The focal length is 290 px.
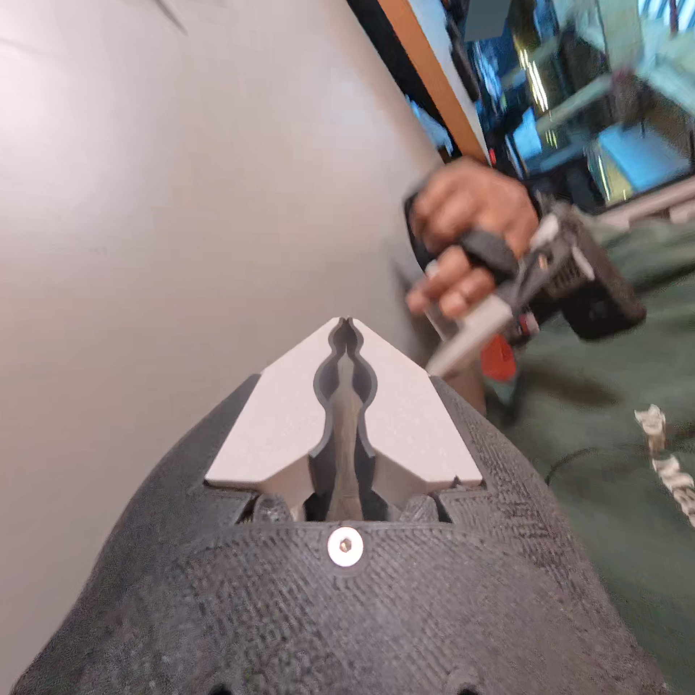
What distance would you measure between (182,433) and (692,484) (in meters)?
0.321

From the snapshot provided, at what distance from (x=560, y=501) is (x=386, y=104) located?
51.7 cm

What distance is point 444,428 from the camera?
7.7 cm

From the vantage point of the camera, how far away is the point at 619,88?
4857 mm

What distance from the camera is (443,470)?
67 millimetres

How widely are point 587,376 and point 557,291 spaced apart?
0.308ft

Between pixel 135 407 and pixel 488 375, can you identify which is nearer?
pixel 135 407

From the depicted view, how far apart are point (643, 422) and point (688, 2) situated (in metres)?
7.521

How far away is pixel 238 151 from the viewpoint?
173mm

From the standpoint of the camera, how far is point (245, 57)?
0.207 metres

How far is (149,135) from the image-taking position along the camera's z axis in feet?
0.441

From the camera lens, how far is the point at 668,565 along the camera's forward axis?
0.633 feet

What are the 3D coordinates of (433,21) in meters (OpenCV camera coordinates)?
(0.189, -0.717, 0.640)

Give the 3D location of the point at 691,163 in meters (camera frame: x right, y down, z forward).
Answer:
(5.242, -2.801, 4.438)

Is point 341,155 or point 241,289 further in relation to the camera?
point 341,155

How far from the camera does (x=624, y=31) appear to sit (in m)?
4.375

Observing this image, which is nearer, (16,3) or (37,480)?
(37,480)

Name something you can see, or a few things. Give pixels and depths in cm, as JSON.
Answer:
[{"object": "blank wall", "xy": [169, 188], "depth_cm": 13.3}]
